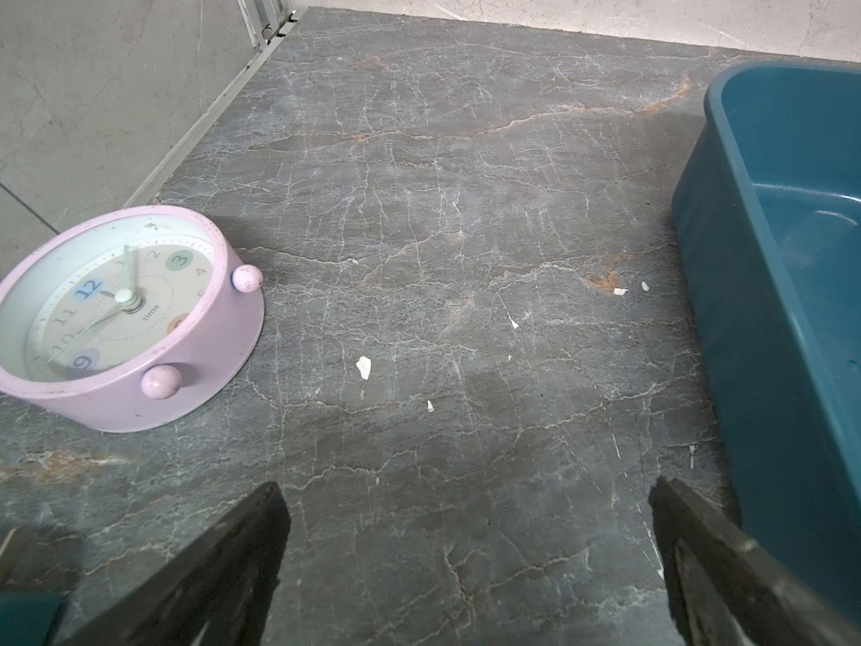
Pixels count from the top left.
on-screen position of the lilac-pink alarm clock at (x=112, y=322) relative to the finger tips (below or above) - Above.
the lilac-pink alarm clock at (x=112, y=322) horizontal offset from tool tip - 0.141 m to the left.
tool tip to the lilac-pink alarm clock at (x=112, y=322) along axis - 0.065 m.
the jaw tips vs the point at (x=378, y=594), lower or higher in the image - Higher.
